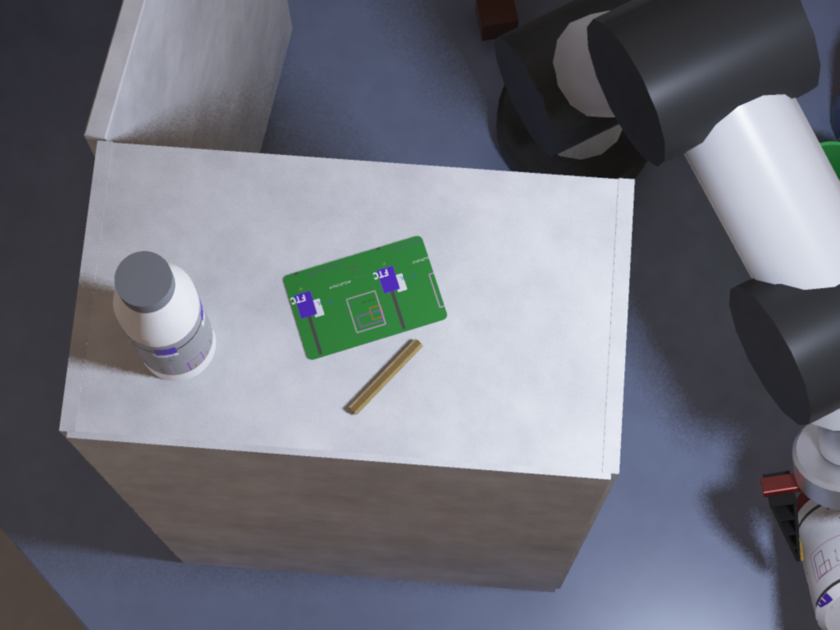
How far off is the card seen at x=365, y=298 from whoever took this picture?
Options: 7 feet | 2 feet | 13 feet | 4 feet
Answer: 4 feet
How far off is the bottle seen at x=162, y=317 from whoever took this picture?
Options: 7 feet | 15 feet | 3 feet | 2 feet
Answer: 3 feet
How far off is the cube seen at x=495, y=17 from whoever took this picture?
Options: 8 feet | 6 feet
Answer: 6 feet
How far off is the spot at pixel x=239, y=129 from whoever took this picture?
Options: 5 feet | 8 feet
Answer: 5 feet
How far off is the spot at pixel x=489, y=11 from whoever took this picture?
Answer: 6 feet
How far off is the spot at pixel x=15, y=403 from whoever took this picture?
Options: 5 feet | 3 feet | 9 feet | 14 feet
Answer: 5 feet
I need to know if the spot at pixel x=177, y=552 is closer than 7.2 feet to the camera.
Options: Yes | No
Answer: Yes
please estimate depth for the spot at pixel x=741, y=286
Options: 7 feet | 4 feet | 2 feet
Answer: 4 feet
